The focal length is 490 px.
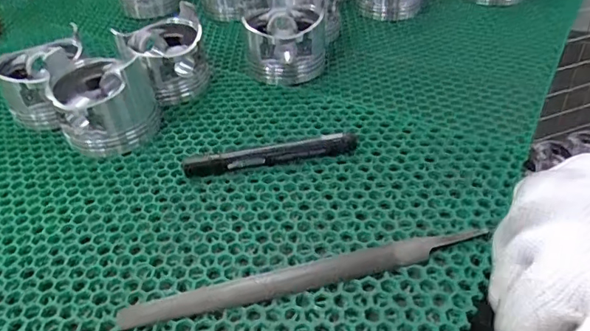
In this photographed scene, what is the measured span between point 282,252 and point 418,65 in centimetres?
28.8

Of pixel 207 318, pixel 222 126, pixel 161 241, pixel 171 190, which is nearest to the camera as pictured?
pixel 207 318

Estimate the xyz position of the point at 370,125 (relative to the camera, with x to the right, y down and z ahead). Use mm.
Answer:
(68, -36, 439)

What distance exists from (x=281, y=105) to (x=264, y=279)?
0.674 ft

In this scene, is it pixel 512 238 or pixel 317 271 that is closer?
pixel 512 238

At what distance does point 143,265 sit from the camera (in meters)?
0.334

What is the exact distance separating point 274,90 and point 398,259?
0.786ft

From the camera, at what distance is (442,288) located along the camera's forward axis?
0.307 metres

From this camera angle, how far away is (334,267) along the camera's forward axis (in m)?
0.321

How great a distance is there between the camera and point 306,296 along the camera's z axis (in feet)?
1.012

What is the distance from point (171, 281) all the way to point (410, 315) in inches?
6.07

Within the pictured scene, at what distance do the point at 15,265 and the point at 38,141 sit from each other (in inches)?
6.04

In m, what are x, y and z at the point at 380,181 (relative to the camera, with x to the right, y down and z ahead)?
(0.067, 0.013, 0.383)

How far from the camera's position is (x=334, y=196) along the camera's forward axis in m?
0.372

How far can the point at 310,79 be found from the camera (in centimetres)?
51.3

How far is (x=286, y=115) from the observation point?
18.04 inches

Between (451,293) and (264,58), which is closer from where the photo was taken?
(451,293)

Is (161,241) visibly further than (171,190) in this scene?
No

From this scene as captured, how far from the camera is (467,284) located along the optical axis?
308mm

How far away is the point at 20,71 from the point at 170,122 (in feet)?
0.530

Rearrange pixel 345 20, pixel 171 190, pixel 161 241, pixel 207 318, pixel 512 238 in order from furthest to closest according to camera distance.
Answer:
pixel 345 20 > pixel 171 190 > pixel 161 241 > pixel 207 318 > pixel 512 238

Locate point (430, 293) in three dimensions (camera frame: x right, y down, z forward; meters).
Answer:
(0.084, 0.079, 0.304)

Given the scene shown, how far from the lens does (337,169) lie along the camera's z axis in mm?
397
